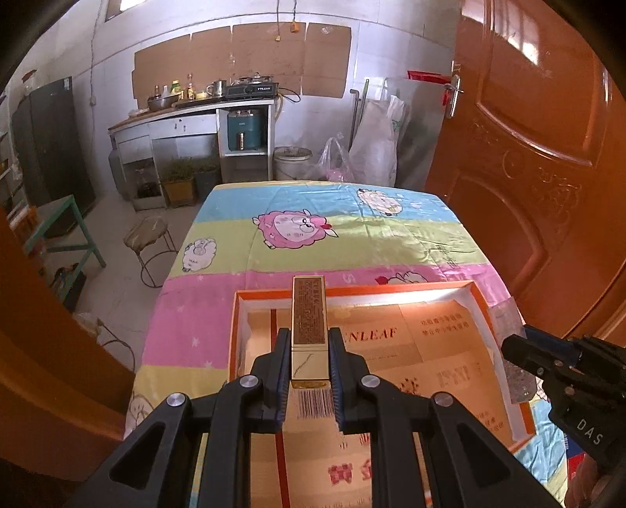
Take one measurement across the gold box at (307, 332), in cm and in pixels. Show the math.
True span ≈ 1.7 cm
Endpoints: (291, 332), (327, 332)
Span in the image = 327 − 291 = 36 px
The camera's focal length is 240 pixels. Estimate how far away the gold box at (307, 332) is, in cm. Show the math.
Depth = focal length × true span / span in the image = 240 × 1.7 / 36 = 11.3 cm
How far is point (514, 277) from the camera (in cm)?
50.0
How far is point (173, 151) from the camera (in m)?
1.451
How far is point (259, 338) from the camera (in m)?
0.235
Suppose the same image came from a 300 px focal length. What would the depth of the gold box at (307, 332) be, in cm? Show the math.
Depth = focal length × true span / span in the image = 300 × 1.7 / 36 = 14.2 cm
